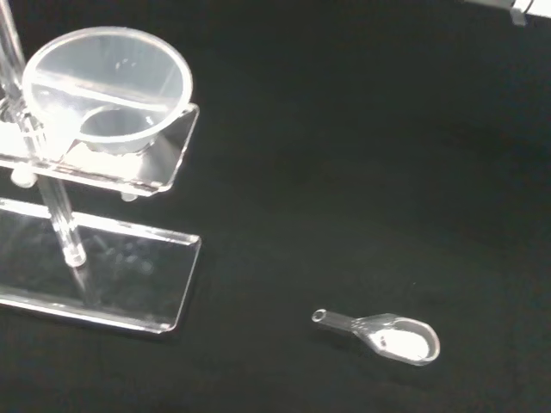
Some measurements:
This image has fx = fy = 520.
is the camera less than 200 mm away from the spot at pixel (481, 287)

no

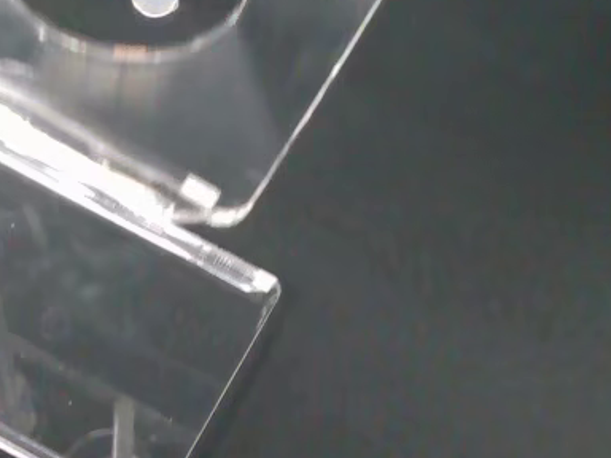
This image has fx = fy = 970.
is the camera less than 680 mm away from the spot at pixel (411, 27)

yes

